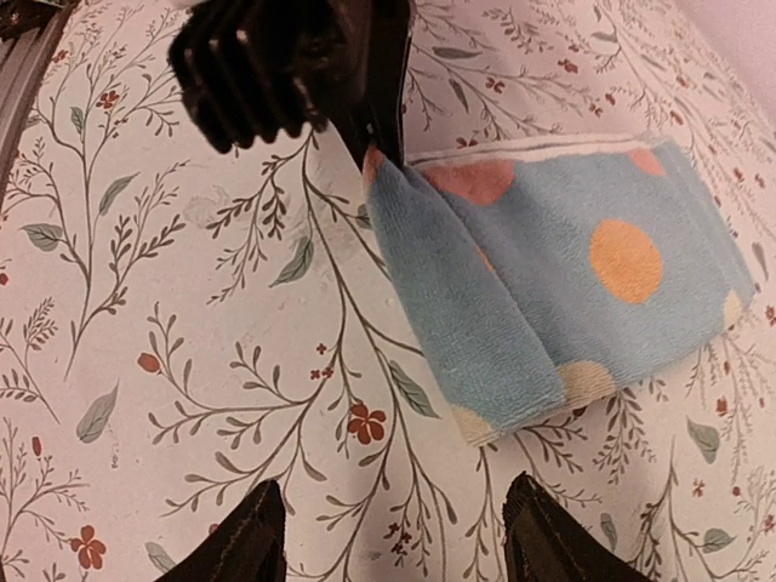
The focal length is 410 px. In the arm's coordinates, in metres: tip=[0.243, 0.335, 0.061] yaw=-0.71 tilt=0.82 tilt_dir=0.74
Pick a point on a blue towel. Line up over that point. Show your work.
Blue towel: at (561, 267)
Going straight down, the gripper lands at: (376, 481)
Gap right in the image ~ 0.086 m
Gap up in the image ~ 0.089 m
Image right, in the arm's axes = (cos(yaw), sin(yaw)) = (cos(-0.71), sin(-0.71)) = (0.758, -0.652)
Image up, in the arm's axes = (-sin(yaw), cos(yaw)) = (0.652, 0.758)
Move = gap right * image right + gap up * image up = 0.086 * (0.758, -0.652) + 0.089 * (0.652, 0.758) = (0.123, 0.011) m
Target = tip + move = (0.243, 0.335) + (0.123, 0.011) = (0.366, 0.346) m
Distance to move = sqrt(0.123**2 + 0.011**2) = 0.123 m
Lined up before moving (within 0.02 m)? 0.123 >= 0.02, so no
